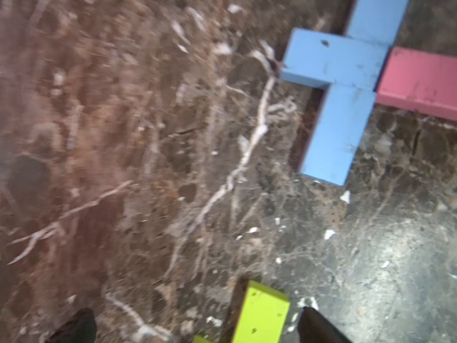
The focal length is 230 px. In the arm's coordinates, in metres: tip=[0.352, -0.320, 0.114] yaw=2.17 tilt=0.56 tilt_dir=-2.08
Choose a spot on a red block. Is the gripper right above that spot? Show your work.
Red block: at (451, 87)
Where the gripper would land: (227, 260)
Gap right in the image ≈ 0.139 m
Gap up in the image ≈ 0.110 m
Image right, in the arm's axes = (cos(yaw), sin(yaw)) = (cos(2.17), sin(2.17)) = (-0.564, 0.826)
Image up, in the arm's axes = (-sin(yaw), cos(yaw)) = (-0.826, -0.564)
Move = gap right × image right + gap up × image up = 0.139 × (-0.564, 0.826) + 0.110 × (-0.826, -0.564) = (-0.169, 0.053) m
New position = tip + move = (0.352, -0.320) + (-0.169, 0.053) = (0.183, -0.267) m
Length of the move = √((-0.169)² + 0.053²) = 0.177 m
Lined up (within 0.02 m)? 0.177 ≥ 0.02, so no
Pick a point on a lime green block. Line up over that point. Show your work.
Lime green block: at (265, 307)
Where the gripper would land: (227, 260)
Gap right in the image ≈ 0.030 m
Gap up in the image ≈ -0.028 m
Image right, in the arm's axes = (cos(yaw), sin(yaw)) = (cos(2.17), sin(2.17)) = (-0.564, 0.826)
Image up, in the arm's axes = (-sin(yaw), cos(yaw)) = (-0.826, -0.564)
Move = gap right × image right + gap up × image up = 0.030 × (-0.564, 0.826) + (-0.028) × (-0.826, -0.564) = (0.006, 0.041) m
New position = tip + move = (0.352, -0.320) + (0.006, 0.041) = (0.358, -0.279) m
Length of the move = √(0.006² + 0.041²) = 0.041 m
Already lined up (within 0.02 m)? 0.041 ≥ 0.02, so no
